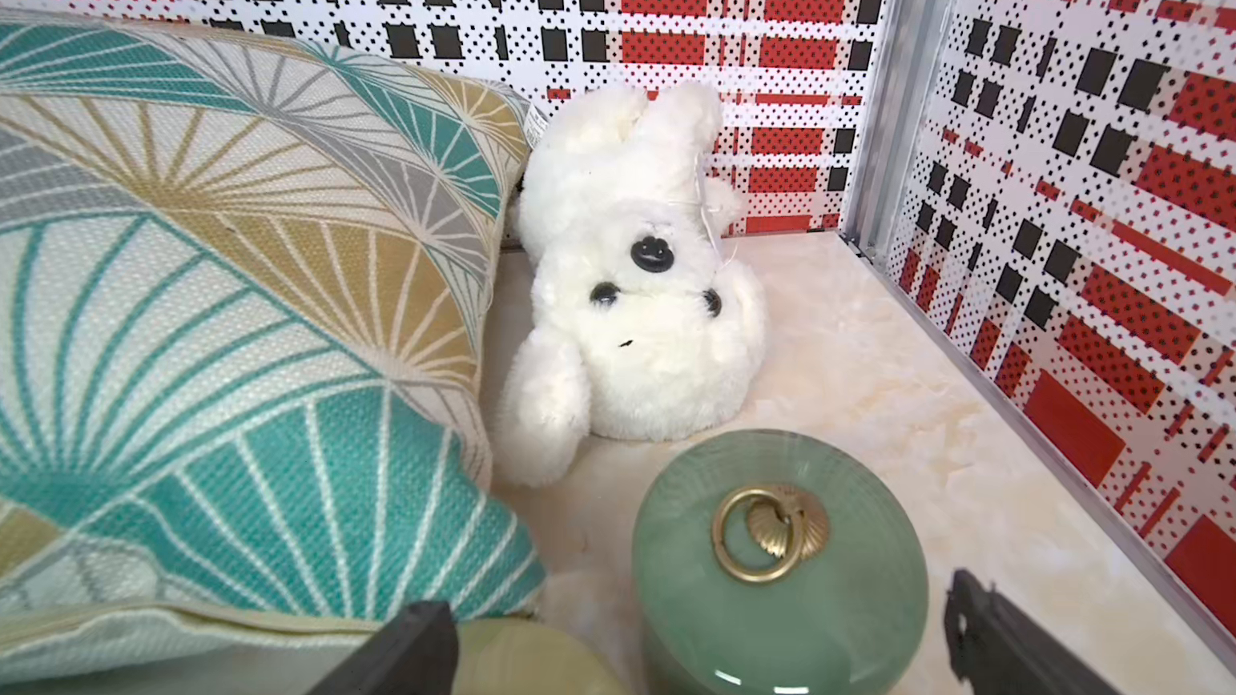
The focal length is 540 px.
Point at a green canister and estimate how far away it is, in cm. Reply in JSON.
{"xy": [782, 576], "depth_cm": 13.7}
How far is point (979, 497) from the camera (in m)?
0.276
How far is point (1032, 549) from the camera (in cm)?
25.3
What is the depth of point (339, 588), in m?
0.127
